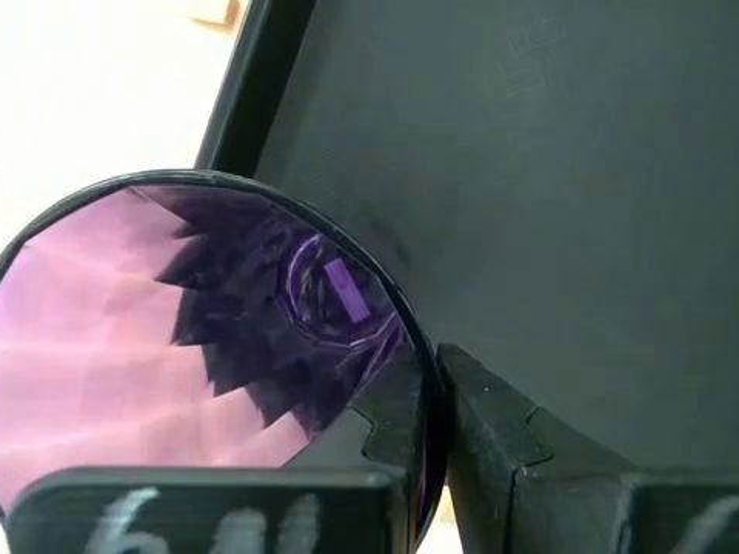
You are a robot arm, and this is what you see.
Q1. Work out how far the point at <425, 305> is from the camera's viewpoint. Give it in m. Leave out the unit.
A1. 0.253

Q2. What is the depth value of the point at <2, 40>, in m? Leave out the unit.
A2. 0.252

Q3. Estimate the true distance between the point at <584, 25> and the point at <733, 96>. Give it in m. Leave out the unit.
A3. 0.077

